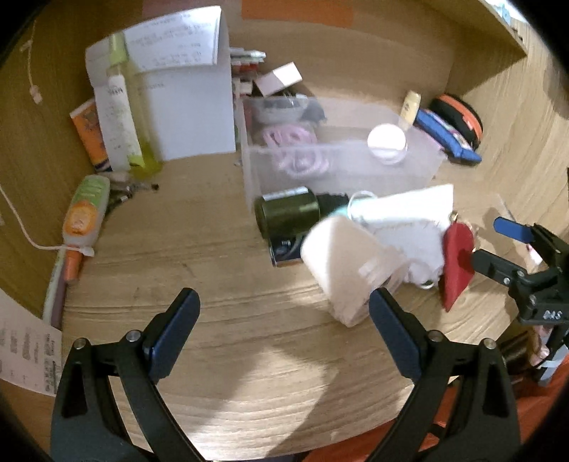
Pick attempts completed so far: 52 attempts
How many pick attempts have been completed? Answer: 52 attempts
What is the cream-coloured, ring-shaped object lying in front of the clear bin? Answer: It looks like a roll of masking tape.
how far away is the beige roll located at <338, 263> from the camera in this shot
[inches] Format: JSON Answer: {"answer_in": 5.6}
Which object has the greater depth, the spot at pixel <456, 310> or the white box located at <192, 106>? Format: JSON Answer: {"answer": "white box located at <192, 106>"}
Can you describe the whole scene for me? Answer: A light wooden tabletop has a cluster of items on it, including a clear plastic bin, a roll of tape and various bottles and packages around the edges. Black gripper parts with blue tips reach in from the bottom and the right side. The middle and front of the table are mostly clear.
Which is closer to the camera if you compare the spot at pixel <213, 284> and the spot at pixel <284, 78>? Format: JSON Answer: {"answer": "spot at pixel <213, 284>"}
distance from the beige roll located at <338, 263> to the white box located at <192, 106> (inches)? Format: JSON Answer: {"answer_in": 9.9}
